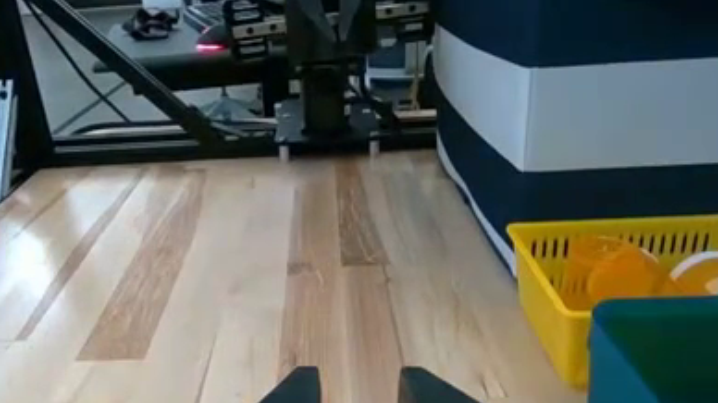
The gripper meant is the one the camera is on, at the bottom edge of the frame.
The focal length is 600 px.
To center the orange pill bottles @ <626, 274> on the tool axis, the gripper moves 19.3 cm right and 6.9 cm down.
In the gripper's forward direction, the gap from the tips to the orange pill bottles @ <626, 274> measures 25.9 cm.
